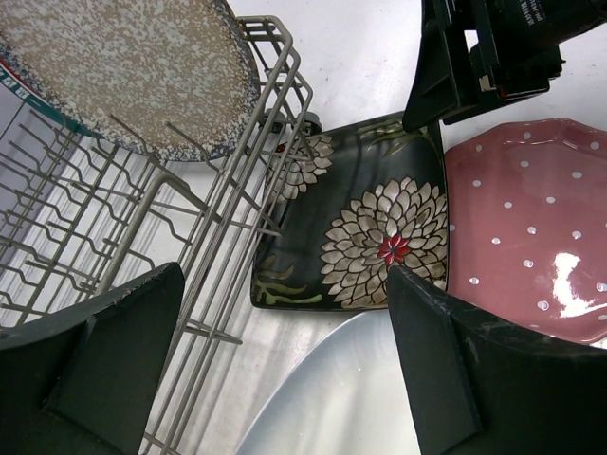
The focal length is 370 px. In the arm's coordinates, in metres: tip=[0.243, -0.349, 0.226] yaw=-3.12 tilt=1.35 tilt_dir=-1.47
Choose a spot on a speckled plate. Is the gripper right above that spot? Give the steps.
Speckled plate: at (148, 63)
Going straight down, the gripper lands at: (368, 346)
Error right in the image ≈ -0.167 m
Error up in the image ≈ 0.248 m
Image right, in the arm's axes = (cos(yaw), sin(yaw)) = (cos(-3.12), sin(-3.12)) = (-1.000, -0.022)
Image up, in the arm's axes = (-sin(yaw), cos(yaw)) = (0.022, -1.000)
Move = error right * image right + error up * image up = -0.167 * (-1.000, -0.022) + 0.248 * (0.022, -1.000) = (0.172, -0.244) m
New position = tip + move = (0.243, -0.349) + (0.172, -0.244) = (0.415, -0.593) m
Length of the move = sqrt(0.172^2 + (-0.244)^2) = 0.299 m
Lined up (within 0.02 m)? 0.299 >= 0.02, so no
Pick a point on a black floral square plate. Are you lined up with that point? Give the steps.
Black floral square plate: at (361, 210)
Going straight down, the gripper lands at: (368, 346)
Error right in the image ≈ 0.005 m
Error up in the image ≈ 0.126 m
Image right, in the arm's axes = (cos(yaw), sin(yaw)) = (cos(-3.12), sin(-3.12)) = (-1.000, -0.022)
Image up, in the arm's axes = (-sin(yaw), cos(yaw)) = (0.022, -1.000)
Move = error right * image right + error up * image up = 0.005 * (-1.000, -0.022) + 0.126 * (0.022, -1.000) = (-0.002, -0.126) m
New position = tip + move = (0.243, -0.349) + (-0.002, -0.126) = (0.241, -0.475) m
Length of the move = sqrt((-0.002)^2 + (-0.126)^2) = 0.126 m
Lined up (within 0.02 m)? 0.126 >= 0.02, so no
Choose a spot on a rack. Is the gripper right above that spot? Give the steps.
Rack: at (96, 213)
Going straight down, the gripper lands at: (368, 346)
Error right in the image ≈ -0.354 m
Error up in the image ≈ 0.188 m
Image right, in the arm's axes = (cos(yaw), sin(yaw)) = (cos(-3.12), sin(-3.12)) = (-1.000, -0.022)
Image up, in the arm's axes = (-sin(yaw), cos(yaw)) = (0.022, -1.000)
Move = error right * image right + error up * image up = -0.354 * (-1.000, -0.022) + 0.188 * (0.022, -1.000) = (0.358, -0.180) m
New position = tip + move = (0.243, -0.349) + (0.358, -0.180) = (0.601, -0.529) m
Length of the move = sqrt(0.358^2 + (-0.180)^2) = 0.401 m
Lined up (within 0.02 m)? 0.401 >= 0.02, so no
